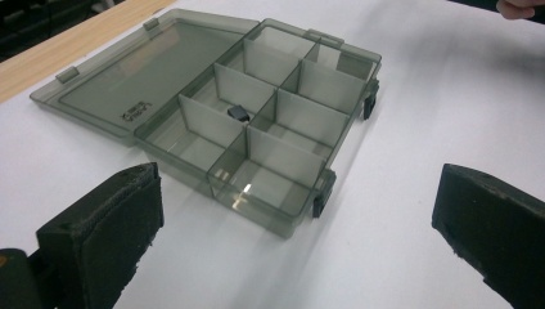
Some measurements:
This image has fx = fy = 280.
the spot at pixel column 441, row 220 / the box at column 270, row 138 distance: 5 inches
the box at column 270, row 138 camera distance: 8 inches
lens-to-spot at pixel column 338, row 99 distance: 11 inches
